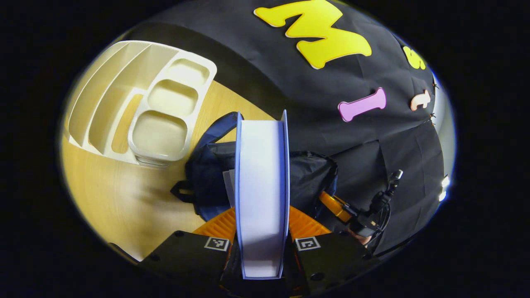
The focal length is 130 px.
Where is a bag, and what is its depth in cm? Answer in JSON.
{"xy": [212, 158], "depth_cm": 32.5}
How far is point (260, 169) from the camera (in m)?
0.100
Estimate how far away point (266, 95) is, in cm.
47.7
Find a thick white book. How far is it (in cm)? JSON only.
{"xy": [262, 139], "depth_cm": 10.6}
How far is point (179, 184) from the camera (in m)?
0.283
